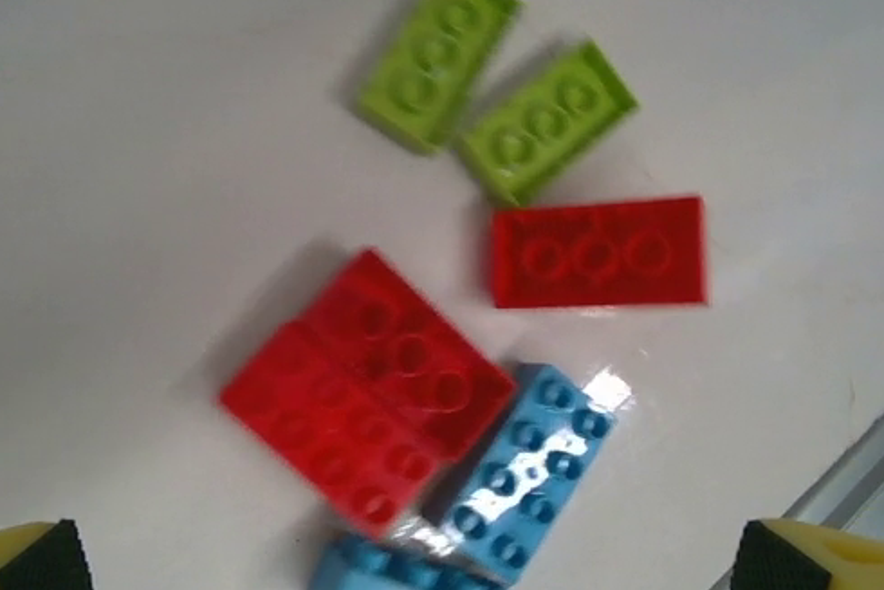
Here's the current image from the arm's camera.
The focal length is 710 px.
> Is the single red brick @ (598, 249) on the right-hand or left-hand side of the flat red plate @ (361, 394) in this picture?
right
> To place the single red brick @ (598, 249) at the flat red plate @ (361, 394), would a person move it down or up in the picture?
down
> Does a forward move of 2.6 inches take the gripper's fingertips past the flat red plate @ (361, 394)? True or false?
false
